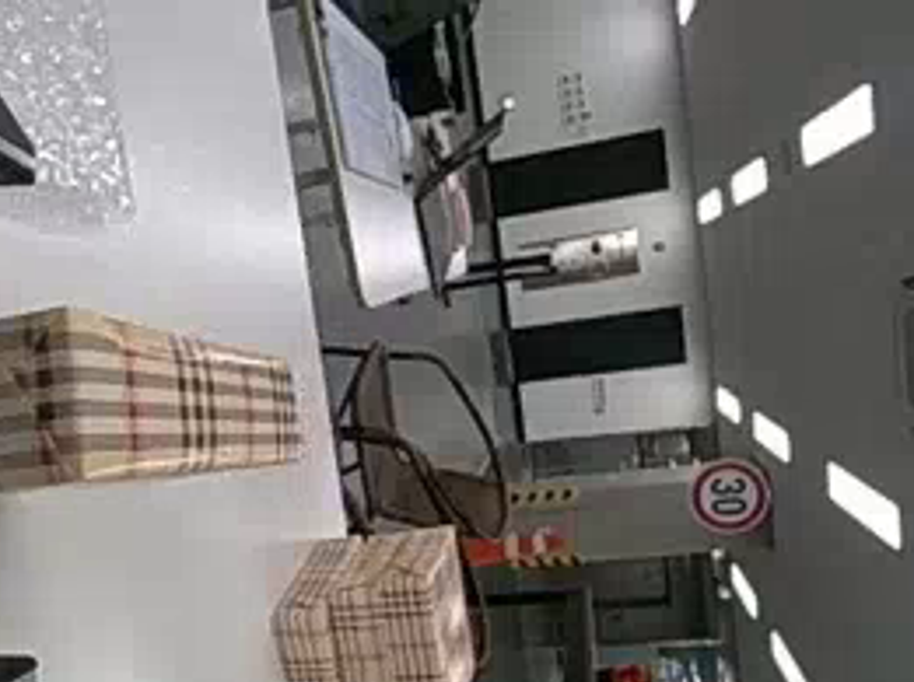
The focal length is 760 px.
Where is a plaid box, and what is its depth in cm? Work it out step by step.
Pixel: (47, 396)
Endpoints: (7, 321), (25, 488)
Size in the image = sqrt((25 - 7)^2 + (488 - 321)^2) = 168 px
Real size ≈ 3.0 cm
Depth = focal length * real size / size in the image = 760 * 3.0 / 168 = 13.6 cm
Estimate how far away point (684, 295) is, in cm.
793.9
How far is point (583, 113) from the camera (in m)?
7.68
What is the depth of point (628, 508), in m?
6.32
